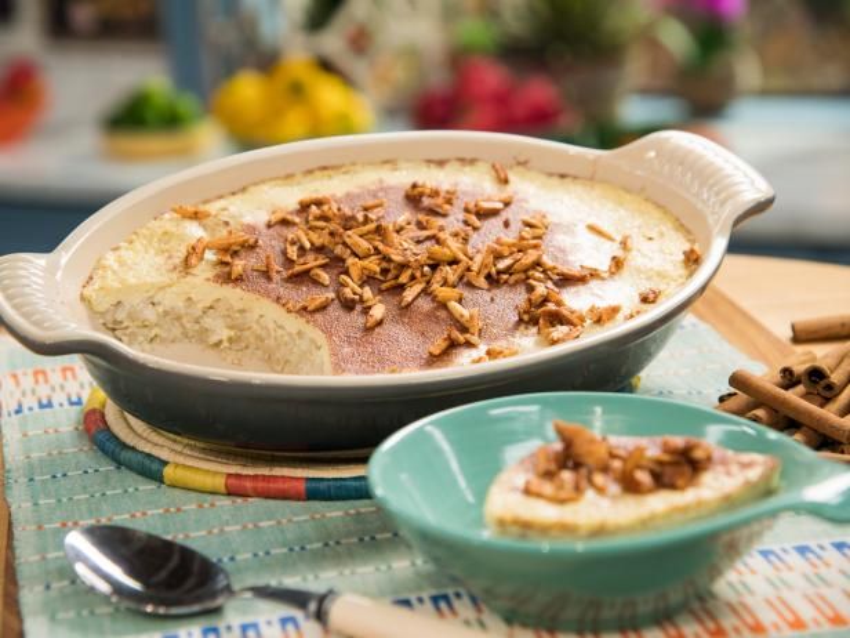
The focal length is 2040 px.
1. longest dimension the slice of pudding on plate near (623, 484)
It comes to about 99 millimetres.
